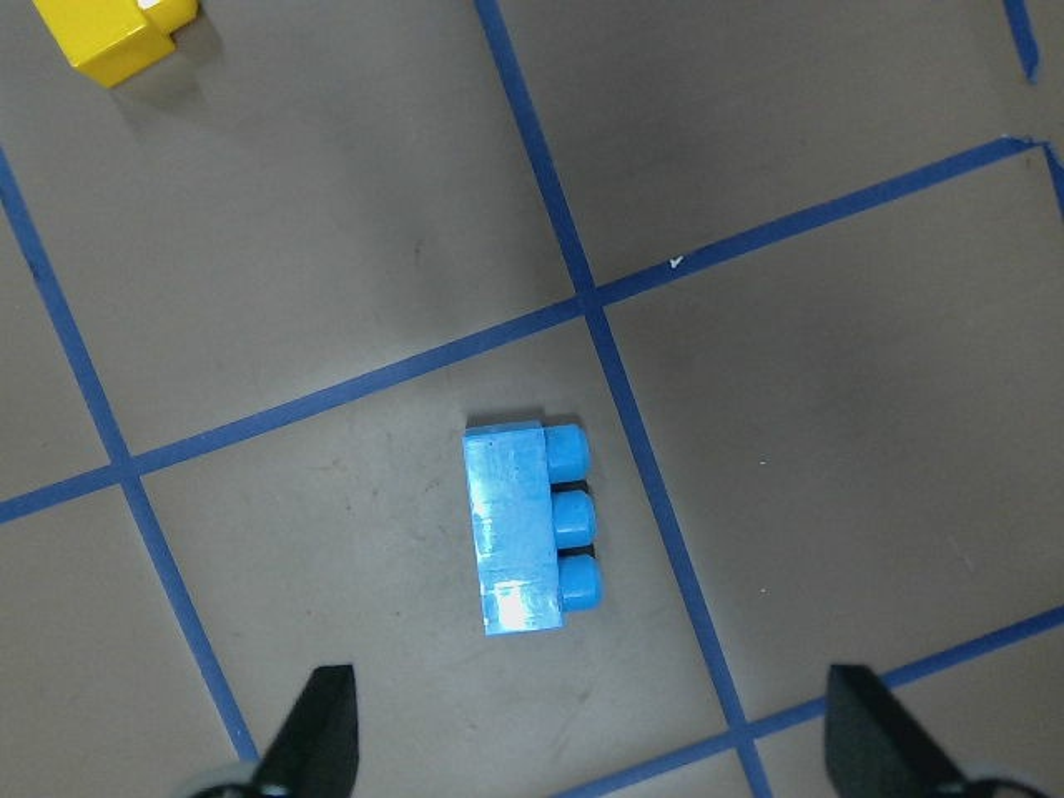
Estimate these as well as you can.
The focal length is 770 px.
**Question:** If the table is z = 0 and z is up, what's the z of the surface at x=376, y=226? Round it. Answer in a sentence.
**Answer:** Relative to the table, the height of the surface at x=376, y=226 is 0 centimetres.

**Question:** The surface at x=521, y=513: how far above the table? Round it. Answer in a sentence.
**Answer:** The surface at x=521, y=513 is 3 centimetres above the table.

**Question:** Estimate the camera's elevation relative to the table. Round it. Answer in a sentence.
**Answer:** The lens's height over the table is 38 centimetres.

